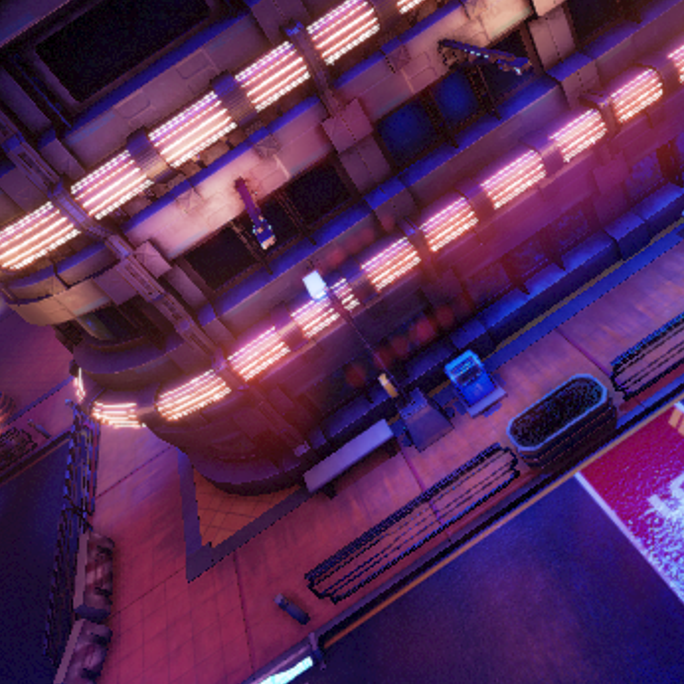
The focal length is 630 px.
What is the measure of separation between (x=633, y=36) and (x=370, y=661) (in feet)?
47.1

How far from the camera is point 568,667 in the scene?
1114cm

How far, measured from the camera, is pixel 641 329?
14.6 metres

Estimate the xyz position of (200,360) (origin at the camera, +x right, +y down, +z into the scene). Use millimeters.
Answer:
(-3079, 342, 14186)

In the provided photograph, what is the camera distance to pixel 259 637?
14.7m

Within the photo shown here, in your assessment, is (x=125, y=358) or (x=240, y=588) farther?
(x=240, y=588)

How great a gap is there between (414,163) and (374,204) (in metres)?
1.42

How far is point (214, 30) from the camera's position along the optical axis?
36.9 feet

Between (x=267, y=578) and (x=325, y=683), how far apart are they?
297 cm

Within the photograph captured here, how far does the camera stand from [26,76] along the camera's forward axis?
35.4 feet

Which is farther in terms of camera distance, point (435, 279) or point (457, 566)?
point (435, 279)

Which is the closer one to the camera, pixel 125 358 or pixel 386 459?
pixel 125 358

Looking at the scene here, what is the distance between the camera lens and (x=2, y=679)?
1844 cm

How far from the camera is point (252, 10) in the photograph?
35.8 ft

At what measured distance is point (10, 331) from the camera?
3786 cm

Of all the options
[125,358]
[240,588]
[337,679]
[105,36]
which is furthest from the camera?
[240,588]

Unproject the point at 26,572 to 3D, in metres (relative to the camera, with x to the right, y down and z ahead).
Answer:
(-9.88, 7.12, 21.20)

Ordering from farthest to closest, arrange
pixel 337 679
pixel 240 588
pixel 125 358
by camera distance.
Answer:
pixel 240 588 → pixel 125 358 → pixel 337 679

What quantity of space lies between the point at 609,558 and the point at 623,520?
79 cm

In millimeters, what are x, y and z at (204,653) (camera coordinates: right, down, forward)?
(-3063, 6950, 15172)

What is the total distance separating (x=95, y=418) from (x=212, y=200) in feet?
21.4

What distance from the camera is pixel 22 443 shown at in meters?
26.7

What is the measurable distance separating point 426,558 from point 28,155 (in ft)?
36.0
